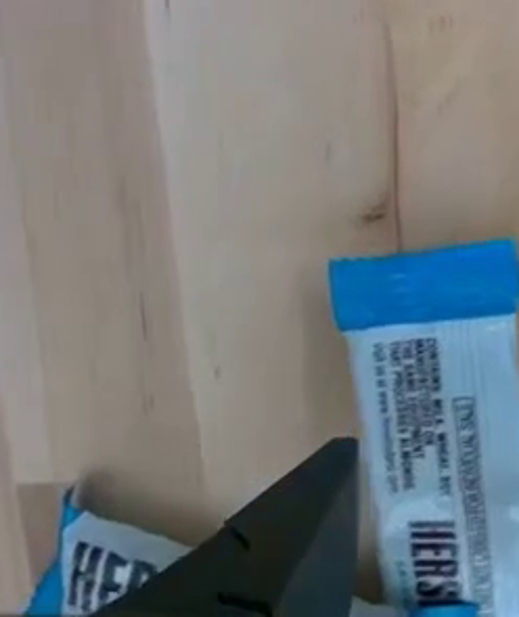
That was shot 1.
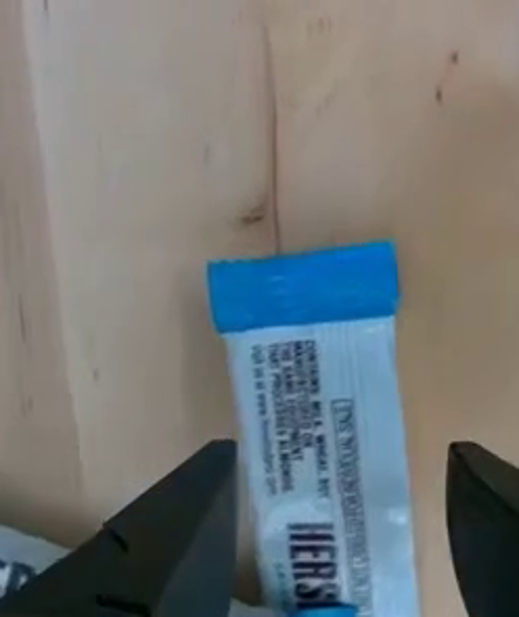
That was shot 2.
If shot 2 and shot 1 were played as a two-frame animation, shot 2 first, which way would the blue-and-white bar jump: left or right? Right.
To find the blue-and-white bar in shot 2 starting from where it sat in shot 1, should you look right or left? Left.
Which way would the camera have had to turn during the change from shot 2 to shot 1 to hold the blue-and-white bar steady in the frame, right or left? Right.
